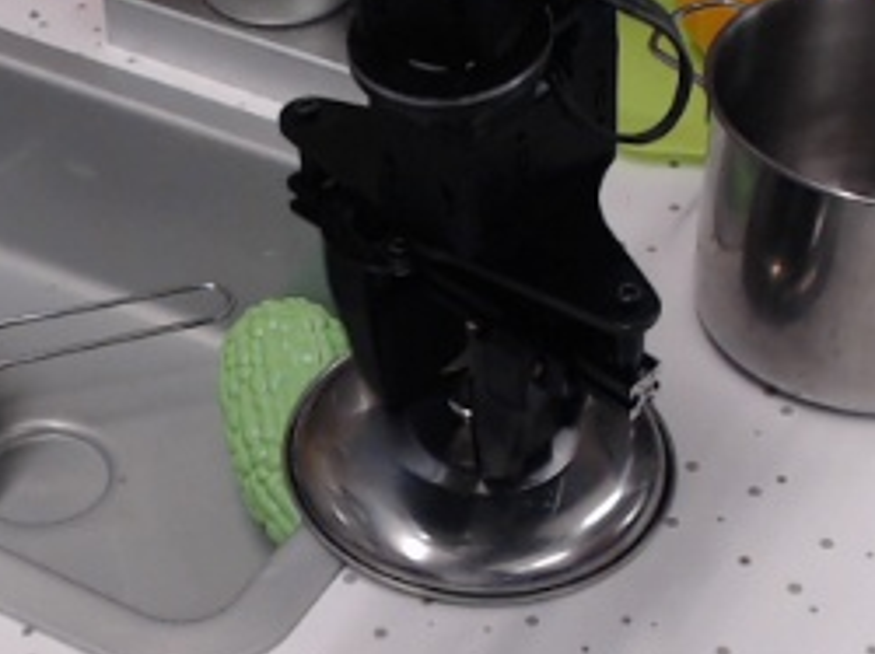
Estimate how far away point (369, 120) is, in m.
0.47
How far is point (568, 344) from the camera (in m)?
0.44
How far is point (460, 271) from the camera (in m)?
0.46
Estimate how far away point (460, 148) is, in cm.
41.4
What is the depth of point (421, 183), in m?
0.43
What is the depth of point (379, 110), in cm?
42.7
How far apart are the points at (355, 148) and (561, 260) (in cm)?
5.7
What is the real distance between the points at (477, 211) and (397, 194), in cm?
2.3
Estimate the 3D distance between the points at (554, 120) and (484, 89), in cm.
3.4
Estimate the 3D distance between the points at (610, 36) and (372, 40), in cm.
5.3
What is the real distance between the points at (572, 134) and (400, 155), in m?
0.04
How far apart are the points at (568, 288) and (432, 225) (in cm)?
3.3
